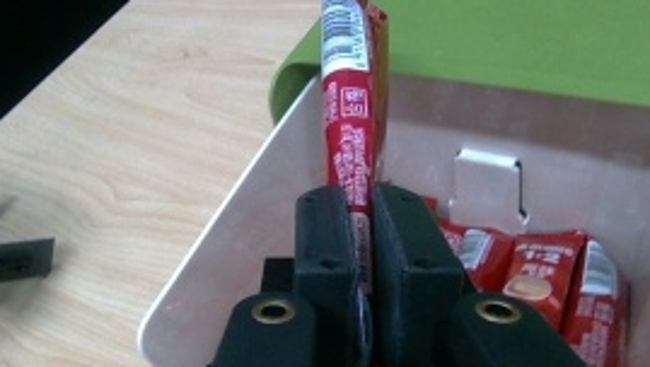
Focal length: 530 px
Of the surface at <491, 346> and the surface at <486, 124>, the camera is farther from the surface at <486, 124>.
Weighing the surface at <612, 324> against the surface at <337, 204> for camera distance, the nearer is the surface at <337, 204>.
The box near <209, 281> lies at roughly 176mm from the camera.
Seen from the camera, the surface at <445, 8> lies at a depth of 206mm.
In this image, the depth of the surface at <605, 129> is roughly 177mm.
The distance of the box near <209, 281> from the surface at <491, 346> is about 128mm.
